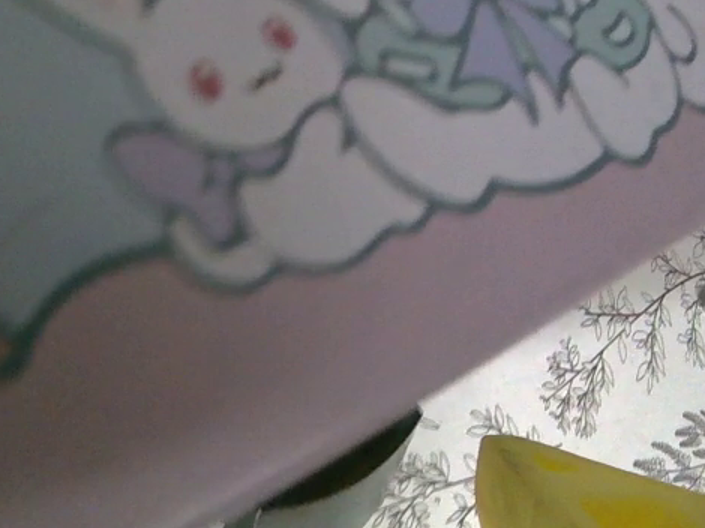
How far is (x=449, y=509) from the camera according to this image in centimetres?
12.8

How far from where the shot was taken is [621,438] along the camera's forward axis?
16.3 cm

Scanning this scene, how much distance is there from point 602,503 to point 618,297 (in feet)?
0.370

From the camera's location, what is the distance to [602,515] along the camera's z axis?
74 mm

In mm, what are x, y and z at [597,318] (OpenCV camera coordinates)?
(68, 15, 168)

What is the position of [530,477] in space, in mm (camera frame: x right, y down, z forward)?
(23, 28, 78)

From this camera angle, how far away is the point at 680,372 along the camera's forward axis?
0.184m

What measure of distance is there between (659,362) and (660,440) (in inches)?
0.88

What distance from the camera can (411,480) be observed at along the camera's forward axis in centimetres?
12.4

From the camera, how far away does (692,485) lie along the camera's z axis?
17.5 cm

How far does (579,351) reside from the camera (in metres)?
0.161

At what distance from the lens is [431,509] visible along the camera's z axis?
12.5 cm

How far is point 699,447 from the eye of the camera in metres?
0.182

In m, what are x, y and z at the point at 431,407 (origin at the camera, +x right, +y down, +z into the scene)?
(0.017, 0.031, 0.131)
